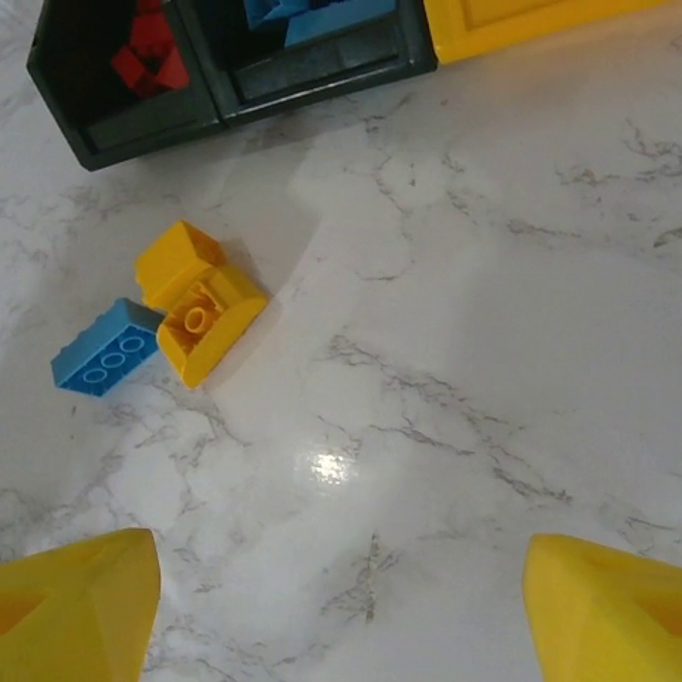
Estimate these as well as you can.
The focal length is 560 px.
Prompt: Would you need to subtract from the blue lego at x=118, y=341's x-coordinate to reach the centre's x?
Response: no

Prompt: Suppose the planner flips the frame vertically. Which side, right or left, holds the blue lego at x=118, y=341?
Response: left

